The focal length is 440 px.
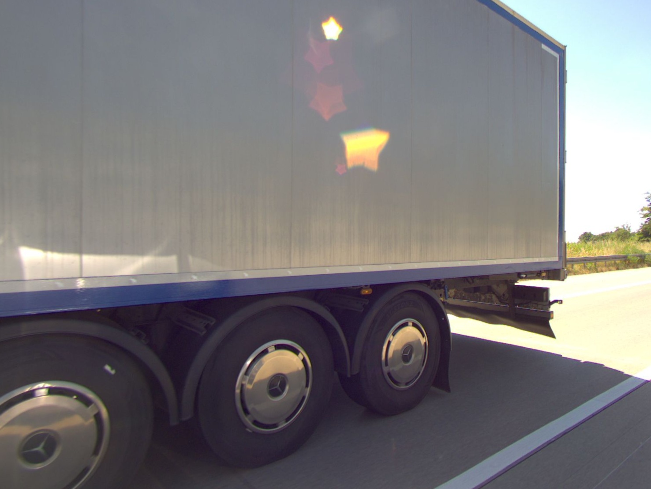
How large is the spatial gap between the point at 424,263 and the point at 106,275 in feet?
8.33

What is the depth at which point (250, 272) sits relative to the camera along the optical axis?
2658mm

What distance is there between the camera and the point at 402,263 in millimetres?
3444

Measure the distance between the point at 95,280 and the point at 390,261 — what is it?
202 cm

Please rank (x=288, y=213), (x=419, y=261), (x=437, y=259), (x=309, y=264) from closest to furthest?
(x=309, y=264), (x=288, y=213), (x=419, y=261), (x=437, y=259)

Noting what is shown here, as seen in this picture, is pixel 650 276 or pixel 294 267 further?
pixel 650 276

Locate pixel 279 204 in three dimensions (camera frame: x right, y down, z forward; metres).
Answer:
(-0.32, -0.27, 3.10)

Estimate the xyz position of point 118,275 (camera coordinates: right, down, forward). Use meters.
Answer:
(-1.00, 0.14, 2.19)

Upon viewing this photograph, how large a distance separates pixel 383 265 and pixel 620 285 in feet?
44.9

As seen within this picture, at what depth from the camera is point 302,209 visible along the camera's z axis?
3209 mm

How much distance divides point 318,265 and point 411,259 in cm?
87

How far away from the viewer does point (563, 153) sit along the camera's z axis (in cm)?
545

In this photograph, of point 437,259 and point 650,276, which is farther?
point 650,276

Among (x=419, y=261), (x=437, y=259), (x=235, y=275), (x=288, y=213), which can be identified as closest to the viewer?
(x=235, y=275)

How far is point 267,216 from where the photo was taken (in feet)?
10.1

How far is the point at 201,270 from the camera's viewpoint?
8.02 feet

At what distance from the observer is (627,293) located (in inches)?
457

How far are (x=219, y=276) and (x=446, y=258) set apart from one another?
2.17m

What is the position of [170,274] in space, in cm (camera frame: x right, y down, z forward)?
(-80, 15, 234)

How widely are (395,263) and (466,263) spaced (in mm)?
1128

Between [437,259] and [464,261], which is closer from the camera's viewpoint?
[437,259]

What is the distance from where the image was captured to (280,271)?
9.19ft

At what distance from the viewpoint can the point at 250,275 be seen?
2.72 m
